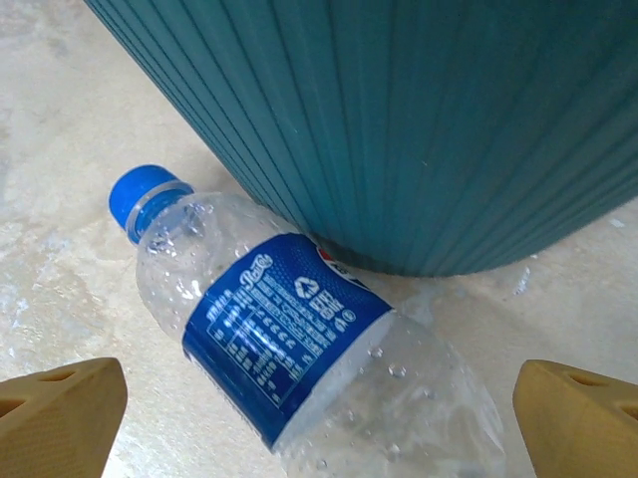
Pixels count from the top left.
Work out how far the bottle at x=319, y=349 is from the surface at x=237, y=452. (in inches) 3
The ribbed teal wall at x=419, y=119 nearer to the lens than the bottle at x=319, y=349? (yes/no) Yes
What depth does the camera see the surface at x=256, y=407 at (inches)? 4
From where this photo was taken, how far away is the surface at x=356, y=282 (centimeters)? 12
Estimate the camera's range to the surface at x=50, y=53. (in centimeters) 24
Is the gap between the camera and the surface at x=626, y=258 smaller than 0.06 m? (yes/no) No
